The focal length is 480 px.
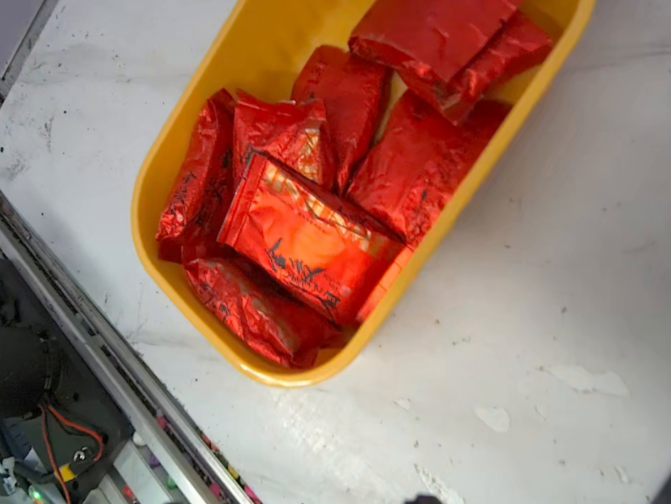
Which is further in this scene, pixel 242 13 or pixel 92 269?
pixel 92 269

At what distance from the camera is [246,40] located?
0.274m

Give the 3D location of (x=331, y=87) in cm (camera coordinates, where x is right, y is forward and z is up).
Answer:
(-0.4, 28.3, 9.1)

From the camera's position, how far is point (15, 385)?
0.311 m

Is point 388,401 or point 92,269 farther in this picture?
point 92,269

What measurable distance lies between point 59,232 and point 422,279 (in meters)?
0.298

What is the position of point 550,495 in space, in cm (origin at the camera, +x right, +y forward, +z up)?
(10.1, 23.9, -10.8)

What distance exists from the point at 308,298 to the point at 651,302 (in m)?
0.164

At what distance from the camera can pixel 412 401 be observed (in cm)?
26.6

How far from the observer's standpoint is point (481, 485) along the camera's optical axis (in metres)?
0.249

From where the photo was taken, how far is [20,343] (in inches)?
12.72

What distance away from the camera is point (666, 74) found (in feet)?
0.817

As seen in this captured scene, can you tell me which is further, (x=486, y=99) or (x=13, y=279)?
(x=13, y=279)

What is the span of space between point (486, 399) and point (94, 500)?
10.88 inches

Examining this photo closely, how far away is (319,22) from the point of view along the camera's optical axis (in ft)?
1.005

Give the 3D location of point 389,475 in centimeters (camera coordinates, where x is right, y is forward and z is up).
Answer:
(2.8, 26.5, -11.4)

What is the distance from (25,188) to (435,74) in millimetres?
363

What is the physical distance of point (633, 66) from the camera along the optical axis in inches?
10.02

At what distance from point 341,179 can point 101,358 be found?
0.740 ft

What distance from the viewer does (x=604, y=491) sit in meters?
0.232

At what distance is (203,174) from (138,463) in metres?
0.197
